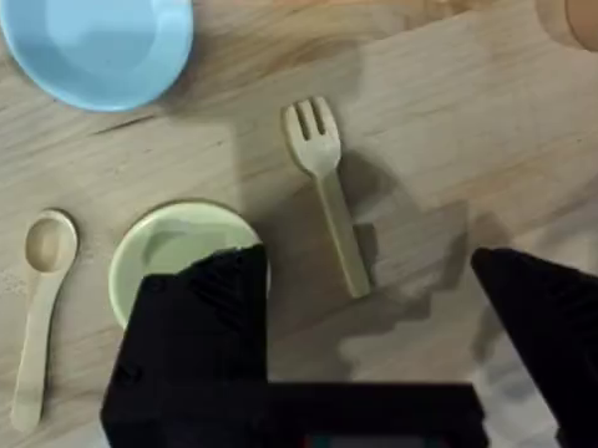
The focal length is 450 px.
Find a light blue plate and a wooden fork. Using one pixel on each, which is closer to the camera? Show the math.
Light blue plate: at (99, 42), depth ≈ 20.3 cm
Wooden fork: at (328, 215), depth ≈ 24.8 cm
Depths: 20.3 < 24.8
Closer to the camera: light blue plate
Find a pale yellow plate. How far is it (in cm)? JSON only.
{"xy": [173, 249], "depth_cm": 22.4}
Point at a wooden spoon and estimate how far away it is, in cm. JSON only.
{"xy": [37, 314], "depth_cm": 21.8}
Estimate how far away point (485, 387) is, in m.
0.298
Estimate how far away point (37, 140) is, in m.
0.207
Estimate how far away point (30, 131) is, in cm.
20.6
